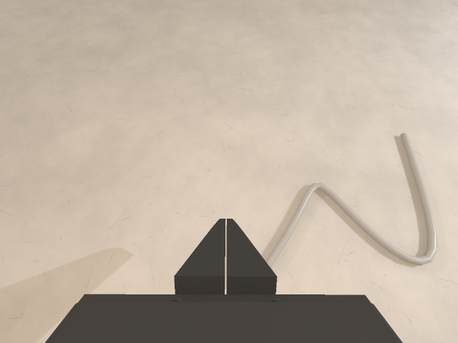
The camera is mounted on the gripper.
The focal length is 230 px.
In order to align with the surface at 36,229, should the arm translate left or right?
Left, no doubt.
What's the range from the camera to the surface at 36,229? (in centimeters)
Estimated at 20.7 cm.
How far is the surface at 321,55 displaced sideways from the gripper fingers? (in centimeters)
From here, 13.8 cm right.
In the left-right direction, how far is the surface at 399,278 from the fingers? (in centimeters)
It comes to 14.1 cm right.
